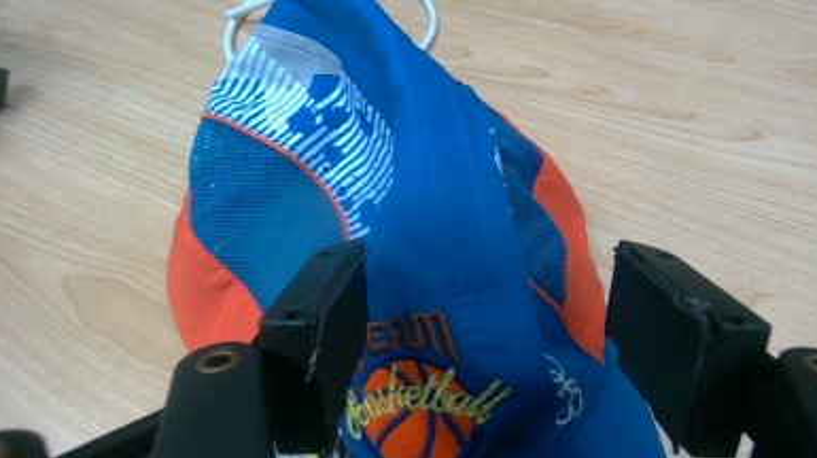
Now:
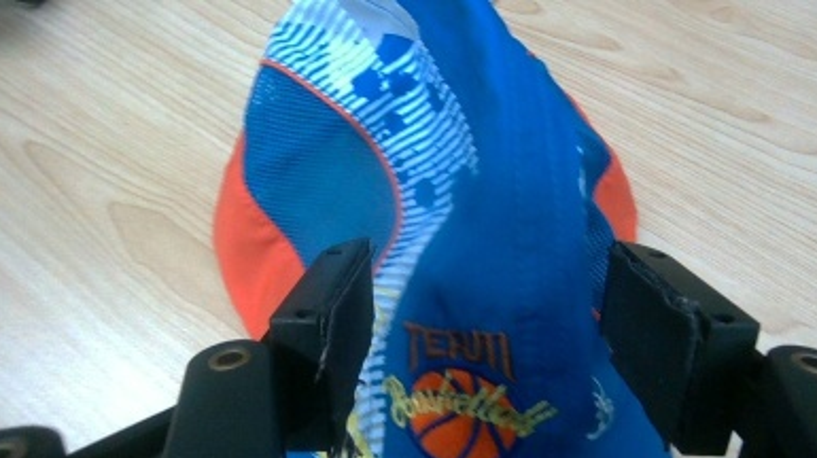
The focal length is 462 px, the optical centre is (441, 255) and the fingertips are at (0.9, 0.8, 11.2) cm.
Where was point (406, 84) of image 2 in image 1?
[339, 117]
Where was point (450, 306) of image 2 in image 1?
[386, 295]
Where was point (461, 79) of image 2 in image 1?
[381, 96]
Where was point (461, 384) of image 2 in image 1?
[408, 376]
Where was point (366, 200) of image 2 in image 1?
[314, 232]
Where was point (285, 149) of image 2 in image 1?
[230, 192]
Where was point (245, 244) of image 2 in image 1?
[198, 292]
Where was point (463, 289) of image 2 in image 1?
[399, 276]
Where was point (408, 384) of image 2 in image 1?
[358, 389]
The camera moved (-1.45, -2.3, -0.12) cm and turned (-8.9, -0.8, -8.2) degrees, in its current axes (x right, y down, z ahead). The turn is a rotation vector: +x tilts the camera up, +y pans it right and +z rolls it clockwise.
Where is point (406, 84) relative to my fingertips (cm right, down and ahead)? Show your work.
In image 1: (339, 117)
Lens distortion: small
With the camera's turn undone = (339, 117) rotated by (8.9, 0.8, 8.2) degrees = (367, 21)
Shift in y = 21 - 84 = -63 px
Pixels from centre = 21 - 255 = -234 px
Depth = (focal length * move down - pixels from centre * move ahead) / shift = (462 * (-2.3) - (-234) * (-0.12)) / (-63) = (-1062.6 - 28.08) / (-63) = -1090.68 / (-63) = 17.3 cm
Right of the camera = (x - centre x) * depth / focal length = (406 - 441) * 17.3 / 462 = -1.3 cm
Down from the camera = (y - centre y) * depth / focal length = (84 - 255) * 17.3 / 462 = -6.4 cm
Offset = (right, down, depth) - fingertips = (-1.3, -6.4, 17.3) - (0.9, 0.8, 11.2) = (-2.2, -7.2, 6.1) cm
Would the fingertips close on that exact spot? no
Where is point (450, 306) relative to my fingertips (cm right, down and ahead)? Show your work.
In image 1: (386, 295)
Lens distortion: small
With the camera's turn undone = (386, 295) rotated by (8.9, 0.8, 8.2) degrees = (393, 216)
Shift in y = 216 - 306 = -90 px
Pixels from centre = 216 - 255 = -39 px
Depth = (focal length * move down - pixels from centre * move ahead) / shift = (462 * (-2.3) - (-39) * (-0.12)) / (-90) = (-1062.6 - 4.68) / (-90) = -1067.28 / (-90) = 11.9 cm
Right of the camera = (x - centre x) * depth / focal length = (450 - 441) * 11.9 / 462 = 0.2 cm
Down from the camera = (y - centre y) * depth / focal length = (306 - 255) * 11.9 / 462 = 1.3 cm
Offset = (right, down, depth) - fingertips = (0.2, 1.3, 11.9) - (0.9, 0.8, 11.2) = (-0.7, 0.5, 0.7) cm
Would the fingertips close on that exact spot? yes
